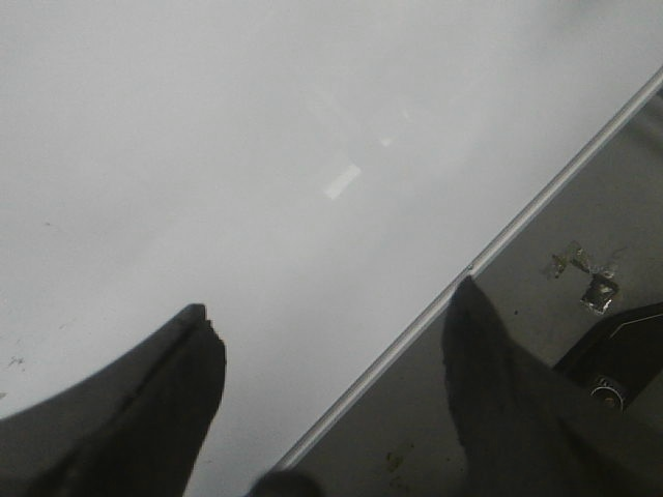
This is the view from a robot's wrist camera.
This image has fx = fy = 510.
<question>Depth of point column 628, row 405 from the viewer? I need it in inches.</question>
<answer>32.8</answer>
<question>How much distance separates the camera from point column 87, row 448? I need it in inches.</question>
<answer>2.6</answer>
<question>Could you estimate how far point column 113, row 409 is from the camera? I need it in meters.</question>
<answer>0.074</answer>
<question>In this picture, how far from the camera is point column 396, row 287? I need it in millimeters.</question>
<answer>396</answer>
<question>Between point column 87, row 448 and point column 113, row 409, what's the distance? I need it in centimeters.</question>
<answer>0.8</answer>
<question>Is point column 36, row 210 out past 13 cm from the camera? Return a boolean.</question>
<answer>true</answer>
